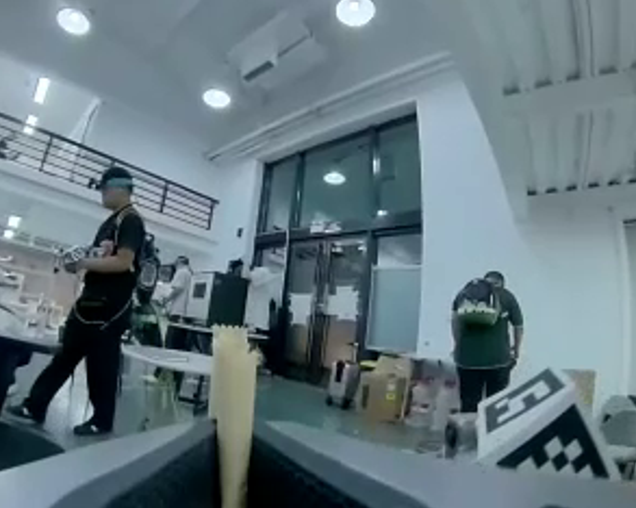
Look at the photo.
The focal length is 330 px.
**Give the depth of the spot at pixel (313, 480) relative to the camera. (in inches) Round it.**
Close to 3 in.

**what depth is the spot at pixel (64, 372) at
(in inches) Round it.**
I'd estimate 58 in.

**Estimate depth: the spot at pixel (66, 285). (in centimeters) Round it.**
Roughly 437 cm from the viewpoint.

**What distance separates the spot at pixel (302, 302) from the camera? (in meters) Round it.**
That's 5.51 m.

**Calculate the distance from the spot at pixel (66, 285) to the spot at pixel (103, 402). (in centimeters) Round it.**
Around 410 cm.

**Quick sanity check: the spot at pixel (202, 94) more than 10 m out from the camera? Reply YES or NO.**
NO.

